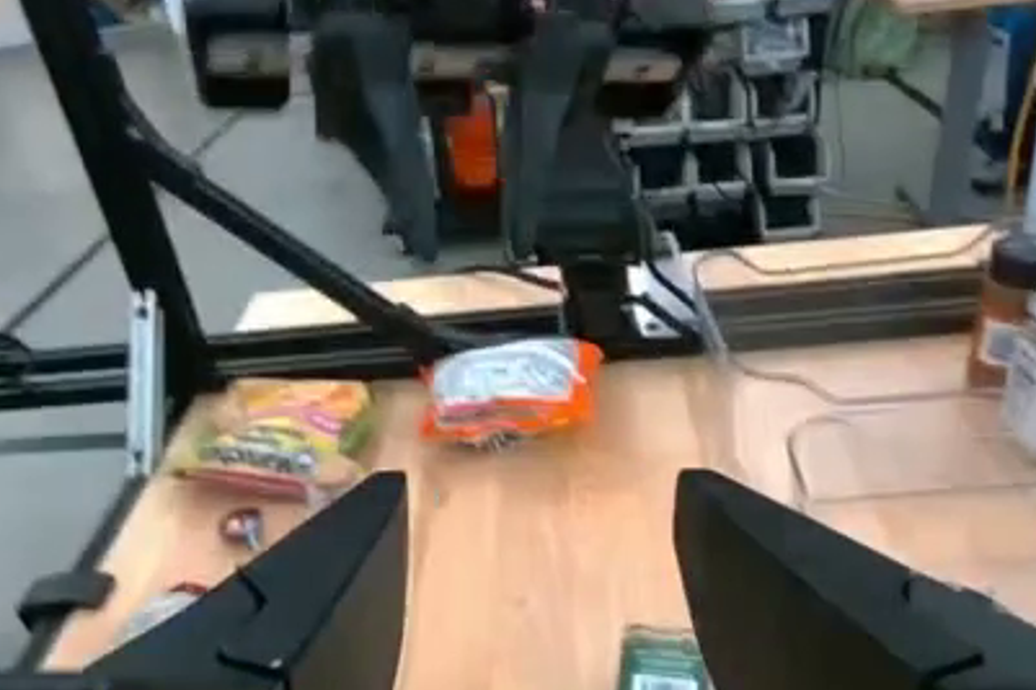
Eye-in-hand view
Does the spice jar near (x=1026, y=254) appear to the left or to the right of the snack packet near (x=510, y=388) in the frame? Answer: Right
To put the snack packet at the spice jar, which way in the frame must it move? Answer with up or down. Answer: Up
